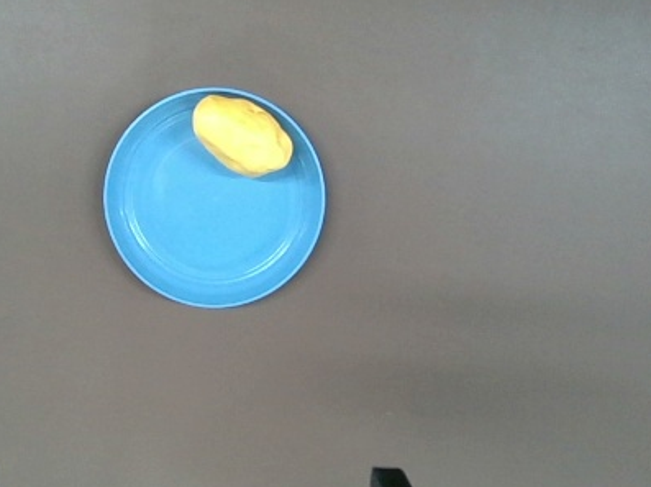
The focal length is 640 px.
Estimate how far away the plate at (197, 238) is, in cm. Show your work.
True size ≈ 20.1 cm
Edge pixels: (104, 198), (325, 198)
Size in pixels = 325 - 104 = 221 px
Depth = focal length · true size / size in pixels = 640 · 20.1 / 221 = 58.2 cm
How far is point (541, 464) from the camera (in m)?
0.642
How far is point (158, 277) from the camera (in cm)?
59.8
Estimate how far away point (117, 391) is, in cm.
63.1
